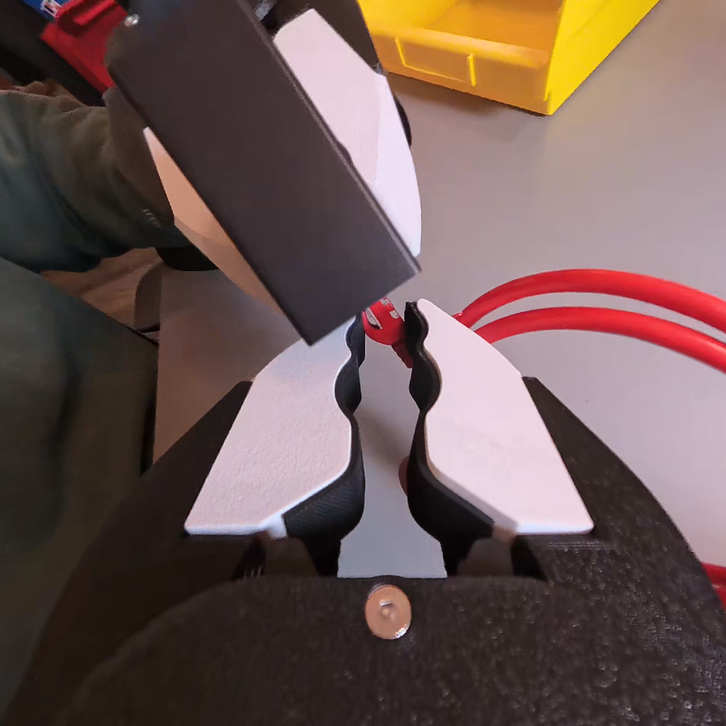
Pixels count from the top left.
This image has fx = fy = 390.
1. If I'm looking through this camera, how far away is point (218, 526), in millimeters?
67
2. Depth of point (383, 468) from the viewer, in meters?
0.222
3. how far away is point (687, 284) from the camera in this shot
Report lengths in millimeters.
200
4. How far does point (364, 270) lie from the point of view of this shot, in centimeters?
8.0
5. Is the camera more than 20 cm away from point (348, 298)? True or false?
false
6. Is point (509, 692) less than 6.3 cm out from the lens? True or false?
true
